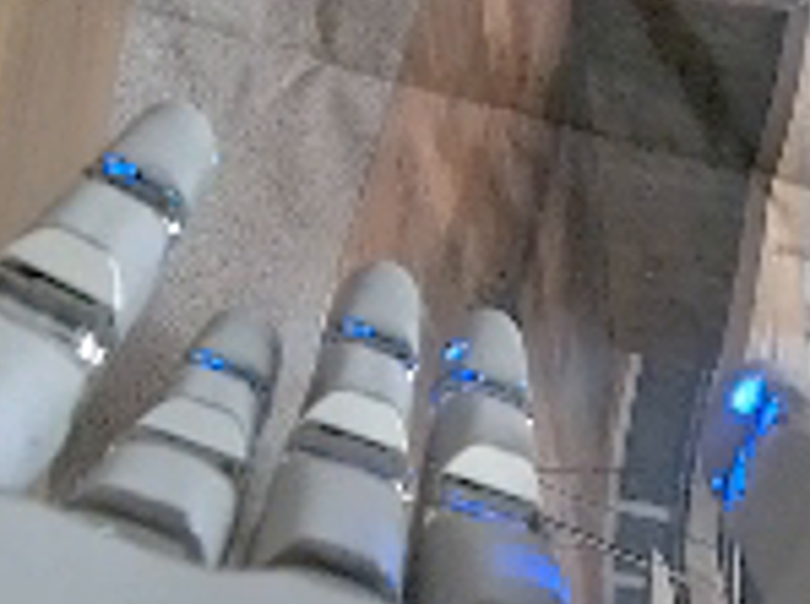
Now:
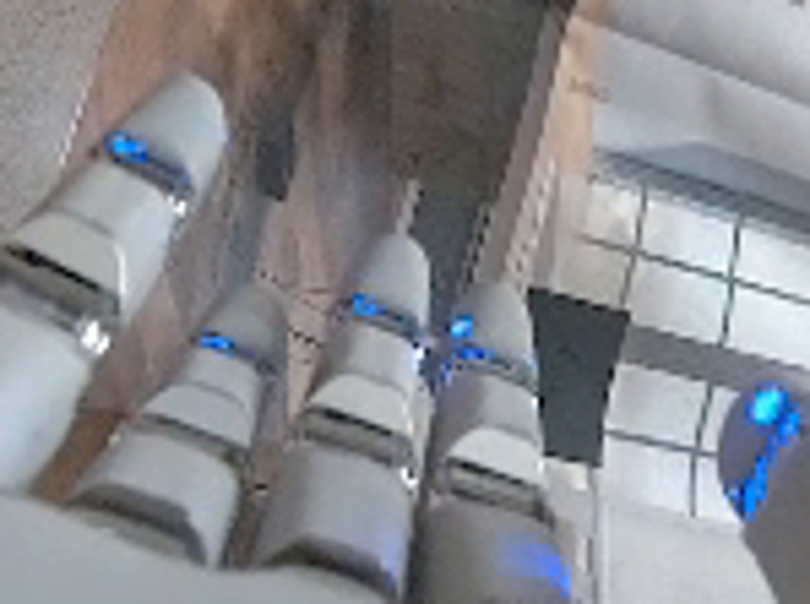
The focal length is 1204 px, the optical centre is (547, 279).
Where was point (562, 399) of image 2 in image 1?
hidden
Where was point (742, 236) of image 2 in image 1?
out of view
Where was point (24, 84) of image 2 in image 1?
[275, 296]
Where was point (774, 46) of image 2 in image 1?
out of view
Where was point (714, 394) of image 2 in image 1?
out of view
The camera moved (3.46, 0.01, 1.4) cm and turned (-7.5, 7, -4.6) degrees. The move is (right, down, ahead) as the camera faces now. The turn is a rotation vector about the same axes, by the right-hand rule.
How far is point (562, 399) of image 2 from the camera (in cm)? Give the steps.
Same point in image 1: hidden, so can't triangulate
Estimated depth ≈ 60.5 cm
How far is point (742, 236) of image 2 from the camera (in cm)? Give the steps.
Same point in image 1: out of view, so can't triangulate
Estimated depth ≈ 63.5 cm
